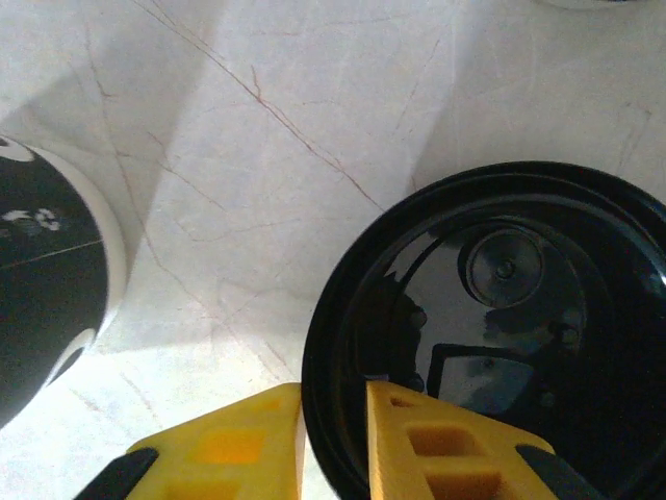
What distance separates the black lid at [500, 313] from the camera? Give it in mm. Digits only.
99
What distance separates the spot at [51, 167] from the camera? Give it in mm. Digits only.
92
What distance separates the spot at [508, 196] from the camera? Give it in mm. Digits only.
83
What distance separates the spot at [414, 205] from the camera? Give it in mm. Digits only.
87
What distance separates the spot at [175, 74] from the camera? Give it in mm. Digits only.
100
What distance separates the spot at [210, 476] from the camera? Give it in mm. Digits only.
58
